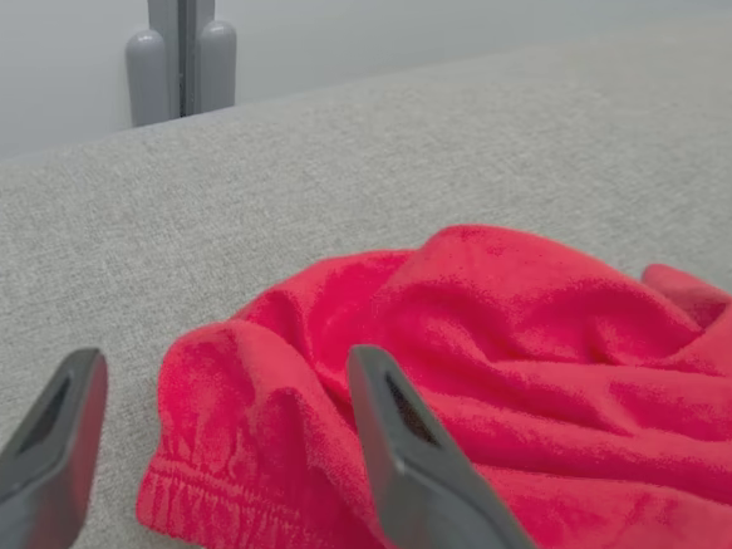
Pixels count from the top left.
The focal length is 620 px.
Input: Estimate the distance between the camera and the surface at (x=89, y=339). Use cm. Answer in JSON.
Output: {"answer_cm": 18.9}
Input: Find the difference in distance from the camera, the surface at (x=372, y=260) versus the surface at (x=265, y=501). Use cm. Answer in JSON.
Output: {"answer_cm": 3.6}
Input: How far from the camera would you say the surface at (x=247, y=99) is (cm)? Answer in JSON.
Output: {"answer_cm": 65.9}
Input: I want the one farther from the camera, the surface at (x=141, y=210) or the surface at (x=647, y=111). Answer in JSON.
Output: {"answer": "surface at (x=647, y=111)"}
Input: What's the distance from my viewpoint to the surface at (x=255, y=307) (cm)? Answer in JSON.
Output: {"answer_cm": 15.9}
